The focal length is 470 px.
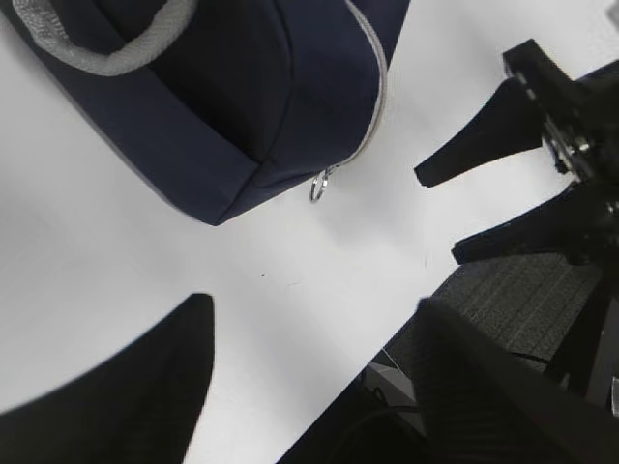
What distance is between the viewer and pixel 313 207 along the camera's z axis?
34.8 centimetres

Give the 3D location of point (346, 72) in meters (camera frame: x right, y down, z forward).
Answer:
(0.014, -0.055, 0.182)

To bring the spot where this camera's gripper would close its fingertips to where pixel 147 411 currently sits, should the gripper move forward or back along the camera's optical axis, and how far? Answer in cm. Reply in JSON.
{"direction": "back", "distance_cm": 4.5}

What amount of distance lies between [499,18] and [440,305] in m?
0.407

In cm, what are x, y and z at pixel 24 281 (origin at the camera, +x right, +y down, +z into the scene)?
(-16.9, 3.9, 28.6)

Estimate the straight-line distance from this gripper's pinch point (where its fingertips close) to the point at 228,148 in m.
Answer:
0.130

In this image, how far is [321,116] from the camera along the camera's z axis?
192 mm

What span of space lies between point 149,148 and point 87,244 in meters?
0.074

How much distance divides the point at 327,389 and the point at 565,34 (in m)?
0.394

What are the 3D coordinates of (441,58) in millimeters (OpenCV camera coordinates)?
(113, -135, 409)

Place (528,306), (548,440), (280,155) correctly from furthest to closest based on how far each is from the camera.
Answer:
(528,306)
(280,155)
(548,440)

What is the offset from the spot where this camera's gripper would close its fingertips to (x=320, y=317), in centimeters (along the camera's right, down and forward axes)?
(0.5, 3.9, 21.3)

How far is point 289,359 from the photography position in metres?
0.322

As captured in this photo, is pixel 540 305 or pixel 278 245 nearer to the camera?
pixel 278 245

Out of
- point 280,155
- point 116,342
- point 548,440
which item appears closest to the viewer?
point 548,440

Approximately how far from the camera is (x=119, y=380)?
76 millimetres

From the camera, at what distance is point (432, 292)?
1.193 ft

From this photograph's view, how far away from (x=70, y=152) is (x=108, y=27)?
0.114 metres

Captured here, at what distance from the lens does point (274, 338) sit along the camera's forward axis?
0.321m

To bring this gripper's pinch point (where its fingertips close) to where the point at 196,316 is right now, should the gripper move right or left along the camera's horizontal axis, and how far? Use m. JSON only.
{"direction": "left", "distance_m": 0.027}

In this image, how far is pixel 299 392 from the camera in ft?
1.047

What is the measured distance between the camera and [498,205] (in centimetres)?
39.7

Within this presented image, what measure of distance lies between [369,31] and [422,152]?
214mm

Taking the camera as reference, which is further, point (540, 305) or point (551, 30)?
point (540, 305)

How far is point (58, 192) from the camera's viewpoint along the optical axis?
301mm

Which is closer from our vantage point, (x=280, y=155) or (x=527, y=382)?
(x=527, y=382)

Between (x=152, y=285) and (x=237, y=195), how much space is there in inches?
3.70
